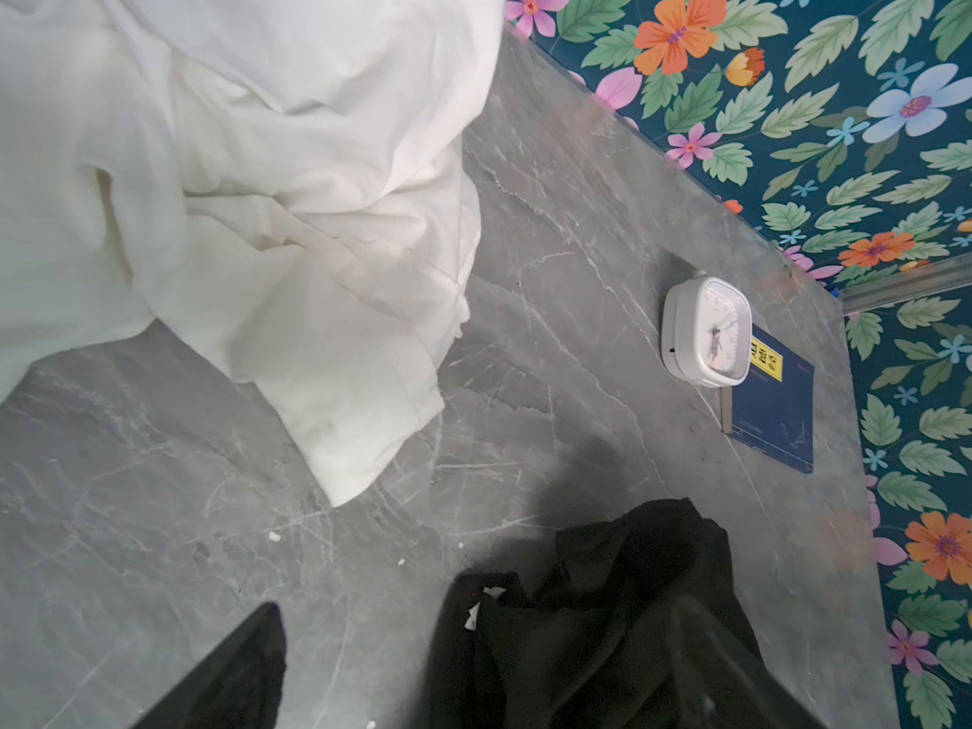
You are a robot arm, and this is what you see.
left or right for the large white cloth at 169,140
left

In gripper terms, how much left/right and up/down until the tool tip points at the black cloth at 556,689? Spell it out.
four centimetres right and fifteen centimetres down

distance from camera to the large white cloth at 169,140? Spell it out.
sixteen centimetres

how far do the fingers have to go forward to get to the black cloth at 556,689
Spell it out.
seven centimetres

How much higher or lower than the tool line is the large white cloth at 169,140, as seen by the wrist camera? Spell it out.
eight centimetres up

